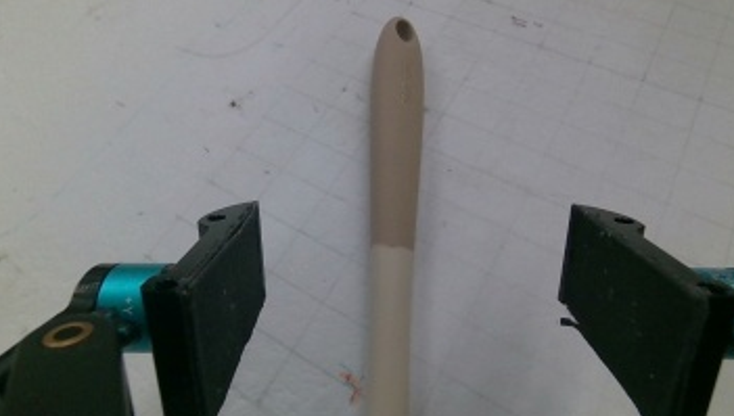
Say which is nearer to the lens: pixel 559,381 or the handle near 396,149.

Pixel 559,381 is the nearer one.

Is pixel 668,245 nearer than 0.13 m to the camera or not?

No

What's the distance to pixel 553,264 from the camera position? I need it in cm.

Its depth is about 17 cm.

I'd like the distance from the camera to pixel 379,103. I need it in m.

Around 0.19 m.

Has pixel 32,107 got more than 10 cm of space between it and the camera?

Yes

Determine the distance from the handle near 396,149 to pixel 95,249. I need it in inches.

The distance is about 5 in.

